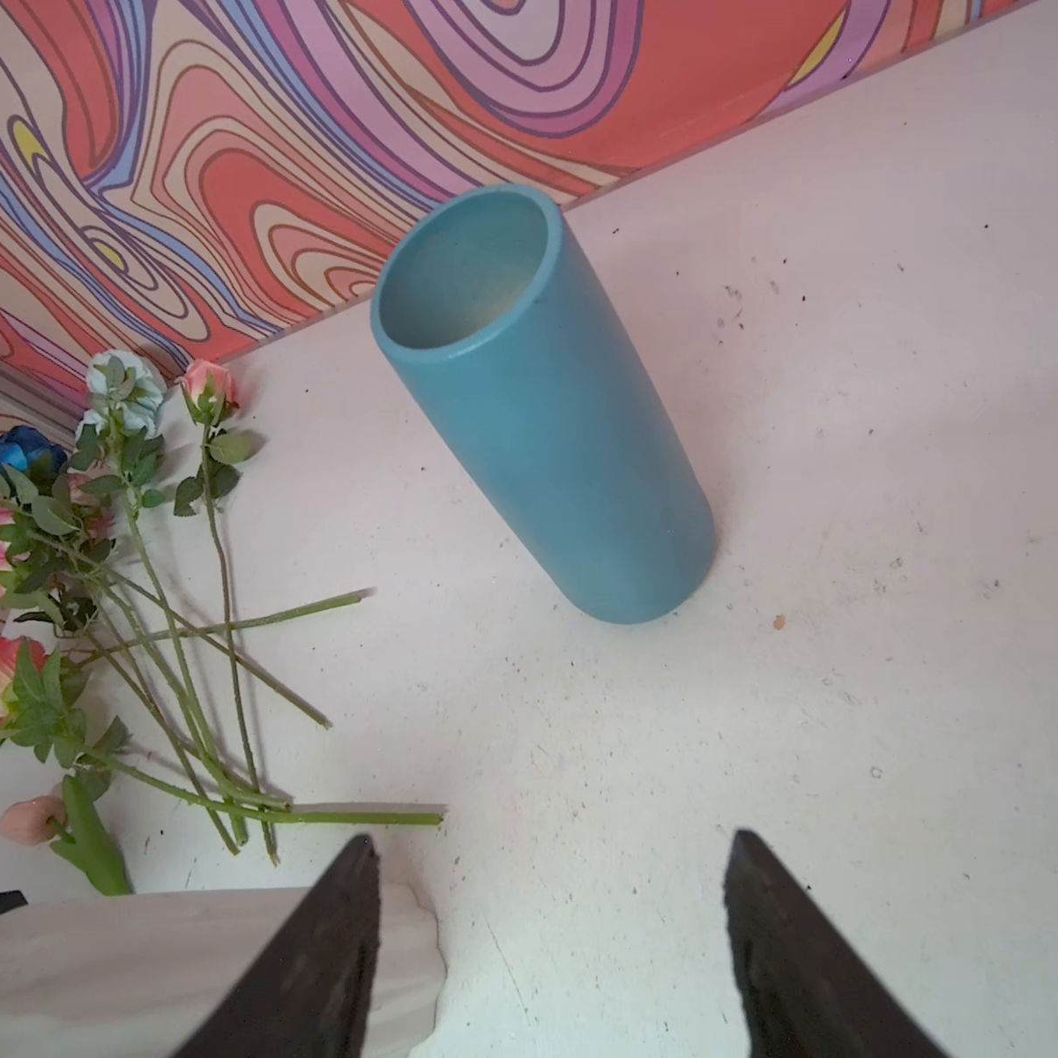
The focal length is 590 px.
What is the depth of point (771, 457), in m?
0.360
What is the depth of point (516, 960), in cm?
30.6
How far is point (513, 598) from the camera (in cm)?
39.7
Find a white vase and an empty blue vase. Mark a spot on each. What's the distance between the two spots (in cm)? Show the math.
White vase: pixel (94, 972), depth ~ 18.4 cm
Empty blue vase: pixel (546, 413), depth ~ 20.1 cm
Offset across the image ~ 21.6 cm
Depth offset = 20.1 - 18.4 = 1.7 cm
Distance = sqrt(offset across the image**2 + depth offset**2) = sqrt(21.6**2 + 1.7**2) = 21.7 cm
